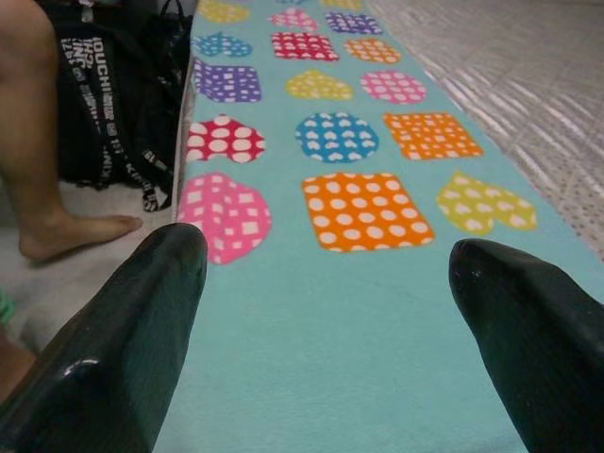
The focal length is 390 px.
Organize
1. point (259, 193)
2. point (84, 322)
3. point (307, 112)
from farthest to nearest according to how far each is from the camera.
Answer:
point (307, 112), point (259, 193), point (84, 322)

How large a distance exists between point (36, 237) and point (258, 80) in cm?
59.0

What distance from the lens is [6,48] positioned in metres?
0.603

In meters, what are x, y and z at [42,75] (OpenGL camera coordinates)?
(-0.473, 0.270, -0.685)

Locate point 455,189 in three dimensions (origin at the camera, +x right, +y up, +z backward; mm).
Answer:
(210, 52, -538)

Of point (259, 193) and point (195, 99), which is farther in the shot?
point (195, 99)

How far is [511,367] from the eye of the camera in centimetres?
7.4

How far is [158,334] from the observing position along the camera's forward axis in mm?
69

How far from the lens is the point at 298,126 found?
0.624 meters

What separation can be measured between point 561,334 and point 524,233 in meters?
0.483

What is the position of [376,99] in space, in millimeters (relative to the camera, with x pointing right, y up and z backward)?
(132, 239, -723)

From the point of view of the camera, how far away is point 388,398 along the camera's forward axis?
0.313 meters

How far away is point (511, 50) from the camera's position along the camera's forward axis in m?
1.008

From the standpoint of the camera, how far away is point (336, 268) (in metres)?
0.413

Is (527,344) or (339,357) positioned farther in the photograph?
(339,357)

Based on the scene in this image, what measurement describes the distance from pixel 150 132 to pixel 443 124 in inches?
29.99

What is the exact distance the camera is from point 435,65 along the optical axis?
872mm

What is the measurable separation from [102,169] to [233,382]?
3.034 feet

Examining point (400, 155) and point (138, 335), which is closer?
point (138, 335)

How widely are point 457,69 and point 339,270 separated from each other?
68.8cm

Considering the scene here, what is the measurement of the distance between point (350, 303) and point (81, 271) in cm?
77.1

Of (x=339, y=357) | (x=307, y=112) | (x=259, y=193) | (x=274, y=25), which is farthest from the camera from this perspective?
(x=274, y=25)

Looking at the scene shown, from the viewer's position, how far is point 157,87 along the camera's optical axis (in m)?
1.030
